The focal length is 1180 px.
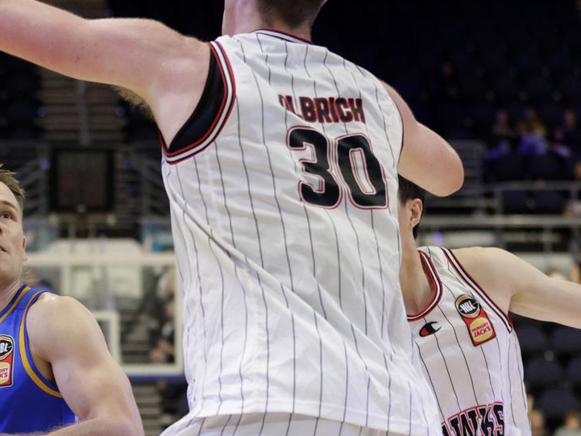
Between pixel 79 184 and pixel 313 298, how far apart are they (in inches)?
422

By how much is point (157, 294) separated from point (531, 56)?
1066 centimetres

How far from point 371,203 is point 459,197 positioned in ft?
46.0

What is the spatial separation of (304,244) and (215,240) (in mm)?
182

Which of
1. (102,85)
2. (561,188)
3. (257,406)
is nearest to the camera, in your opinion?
(257,406)

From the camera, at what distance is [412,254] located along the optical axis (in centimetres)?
398

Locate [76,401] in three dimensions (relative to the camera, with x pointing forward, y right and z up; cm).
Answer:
(344, -63, -54)

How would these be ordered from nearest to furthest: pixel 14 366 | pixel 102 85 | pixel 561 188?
1. pixel 14 366
2. pixel 561 188
3. pixel 102 85

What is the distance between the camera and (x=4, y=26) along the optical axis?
2.35 meters

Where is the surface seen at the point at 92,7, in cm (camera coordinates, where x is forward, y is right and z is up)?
(2091, -352, 374)

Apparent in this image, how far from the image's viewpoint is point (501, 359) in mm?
3916

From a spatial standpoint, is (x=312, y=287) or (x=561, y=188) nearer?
(x=312, y=287)

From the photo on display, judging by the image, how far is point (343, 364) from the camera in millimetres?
2366

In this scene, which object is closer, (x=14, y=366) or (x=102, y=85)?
(x=14, y=366)

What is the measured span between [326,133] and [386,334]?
0.45 metres

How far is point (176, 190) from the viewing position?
249cm

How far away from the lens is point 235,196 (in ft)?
7.96

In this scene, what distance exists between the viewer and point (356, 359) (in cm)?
240

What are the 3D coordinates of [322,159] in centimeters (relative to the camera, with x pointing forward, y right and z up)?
(251, 7, 12)

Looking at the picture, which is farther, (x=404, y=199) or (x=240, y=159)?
(x=404, y=199)

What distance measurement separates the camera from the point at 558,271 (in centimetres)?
1342

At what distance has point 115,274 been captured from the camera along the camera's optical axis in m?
12.0

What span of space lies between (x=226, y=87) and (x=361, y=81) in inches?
15.3
